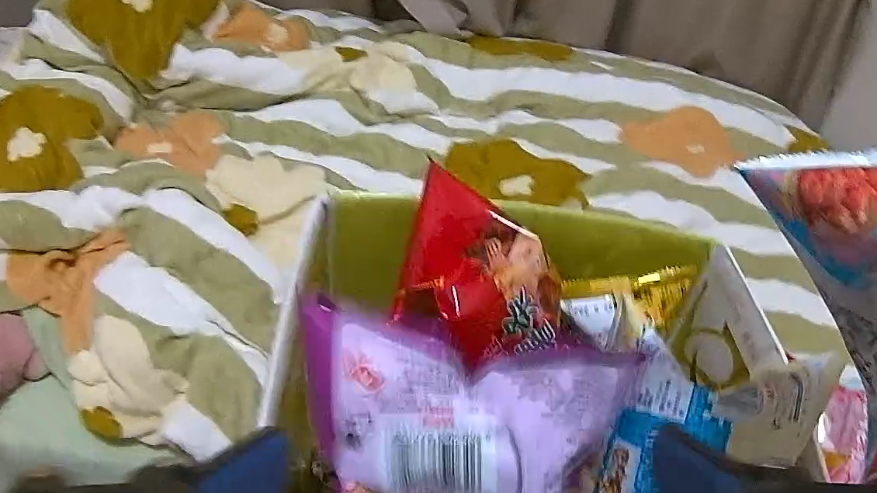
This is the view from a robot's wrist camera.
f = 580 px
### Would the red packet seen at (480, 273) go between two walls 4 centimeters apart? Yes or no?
no

